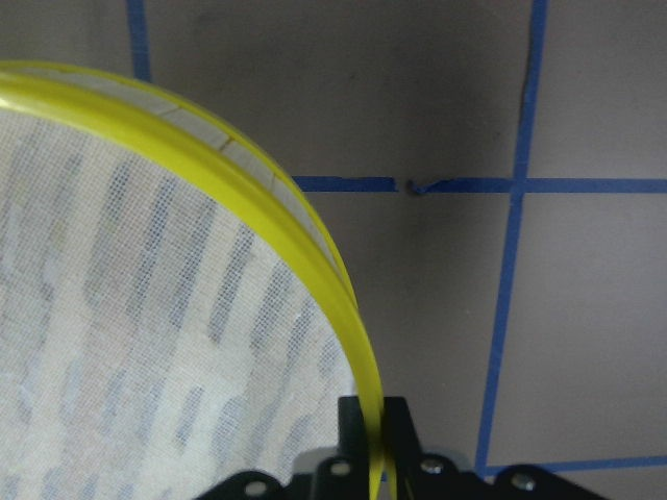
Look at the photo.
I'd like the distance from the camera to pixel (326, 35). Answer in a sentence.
I'd estimate 28.6 cm.
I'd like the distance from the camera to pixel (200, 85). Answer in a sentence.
I'd estimate 28.8 cm.
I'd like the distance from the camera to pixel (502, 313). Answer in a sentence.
I'd estimate 35.1 cm.
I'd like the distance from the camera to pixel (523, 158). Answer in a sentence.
I'd estimate 31.8 cm.
